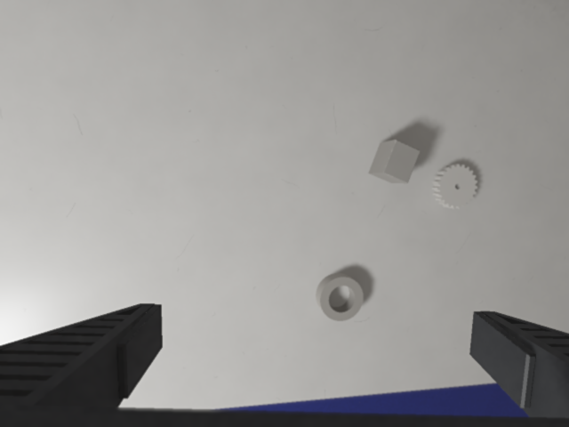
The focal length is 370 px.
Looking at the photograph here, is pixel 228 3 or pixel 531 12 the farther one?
pixel 531 12

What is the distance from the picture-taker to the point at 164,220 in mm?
404

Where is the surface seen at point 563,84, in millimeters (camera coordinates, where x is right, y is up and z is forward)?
(360, 166, 480)

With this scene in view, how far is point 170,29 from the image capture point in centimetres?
38.7

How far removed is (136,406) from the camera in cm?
41.8

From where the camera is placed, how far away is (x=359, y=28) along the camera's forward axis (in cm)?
42.4

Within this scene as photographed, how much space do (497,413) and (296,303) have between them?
4.434 ft

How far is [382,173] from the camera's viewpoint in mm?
404

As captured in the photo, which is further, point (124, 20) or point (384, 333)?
point (384, 333)

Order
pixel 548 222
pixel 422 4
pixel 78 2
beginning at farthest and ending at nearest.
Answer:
pixel 548 222 → pixel 422 4 → pixel 78 2

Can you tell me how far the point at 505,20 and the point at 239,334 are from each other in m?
0.50

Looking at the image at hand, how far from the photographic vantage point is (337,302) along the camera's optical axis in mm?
451

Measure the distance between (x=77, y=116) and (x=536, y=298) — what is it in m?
0.60

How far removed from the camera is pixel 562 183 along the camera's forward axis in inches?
19.44

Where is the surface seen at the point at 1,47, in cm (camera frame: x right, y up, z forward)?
(-27.5, 16.1, 36.1)

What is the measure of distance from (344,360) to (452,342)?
5.81 inches

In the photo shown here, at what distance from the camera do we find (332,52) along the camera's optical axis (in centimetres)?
42.1

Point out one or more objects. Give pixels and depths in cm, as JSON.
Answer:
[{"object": "block", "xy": [394, 162], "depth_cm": 40.4}, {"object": "gear", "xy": [454, 186], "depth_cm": 45.2}]
